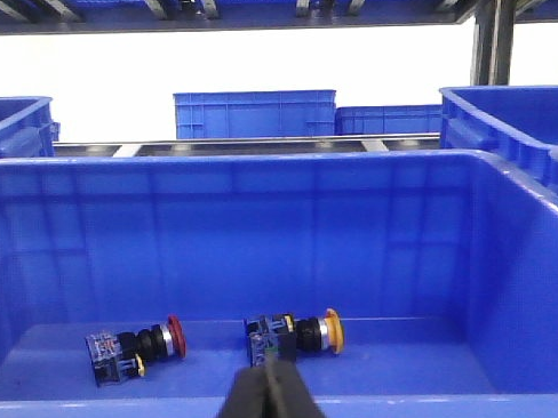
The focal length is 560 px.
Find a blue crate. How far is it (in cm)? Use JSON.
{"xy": [271, 112], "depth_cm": 151.1}
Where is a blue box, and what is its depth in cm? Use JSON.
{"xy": [473, 386], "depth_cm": 44.2}
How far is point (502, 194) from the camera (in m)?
0.426
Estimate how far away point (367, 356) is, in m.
0.481
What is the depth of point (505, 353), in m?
0.418
